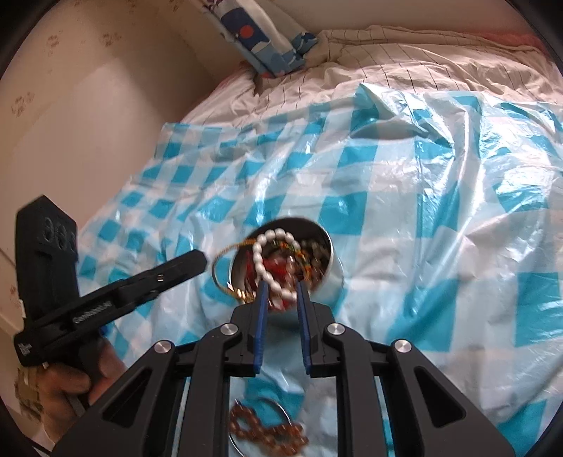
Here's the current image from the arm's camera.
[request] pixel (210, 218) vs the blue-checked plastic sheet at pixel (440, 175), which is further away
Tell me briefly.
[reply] Farther: pixel (210, 218)
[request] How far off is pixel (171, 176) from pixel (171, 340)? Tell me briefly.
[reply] roughly 17.3in
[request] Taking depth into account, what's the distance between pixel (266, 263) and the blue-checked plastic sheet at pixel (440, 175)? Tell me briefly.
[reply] Just about 8.3in.
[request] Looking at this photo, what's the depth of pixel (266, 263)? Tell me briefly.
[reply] Maybe 7.7in.
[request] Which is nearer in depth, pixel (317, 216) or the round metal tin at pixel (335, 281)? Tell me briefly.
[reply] The nearer one is the round metal tin at pixel (335, 281).
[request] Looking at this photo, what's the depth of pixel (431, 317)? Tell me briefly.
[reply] It's roughly 4.7in from the lens.
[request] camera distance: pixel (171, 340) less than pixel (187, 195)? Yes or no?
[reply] yes
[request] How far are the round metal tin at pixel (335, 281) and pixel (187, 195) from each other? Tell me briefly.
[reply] About 16.8in.
